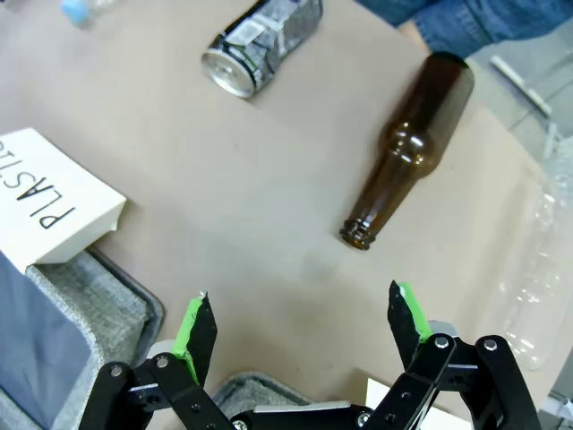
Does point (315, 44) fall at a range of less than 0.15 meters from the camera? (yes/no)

no

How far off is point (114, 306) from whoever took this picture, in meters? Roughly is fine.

~0.18 meters

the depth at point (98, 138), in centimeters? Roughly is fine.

~24 centimeters

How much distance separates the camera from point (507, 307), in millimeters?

~273 millimeters

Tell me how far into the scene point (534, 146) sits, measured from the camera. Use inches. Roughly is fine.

~47 inches

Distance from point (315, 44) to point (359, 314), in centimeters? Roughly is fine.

~24 centimeters

